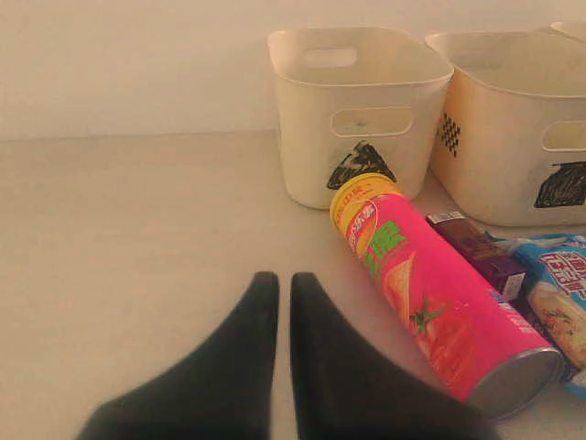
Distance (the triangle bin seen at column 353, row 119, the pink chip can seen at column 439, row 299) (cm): 23
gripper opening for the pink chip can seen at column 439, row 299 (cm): 6
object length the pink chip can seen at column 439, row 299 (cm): 22
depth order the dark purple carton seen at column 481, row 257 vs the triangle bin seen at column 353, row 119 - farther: triangle bin
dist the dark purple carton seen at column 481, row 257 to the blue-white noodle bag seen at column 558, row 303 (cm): 5
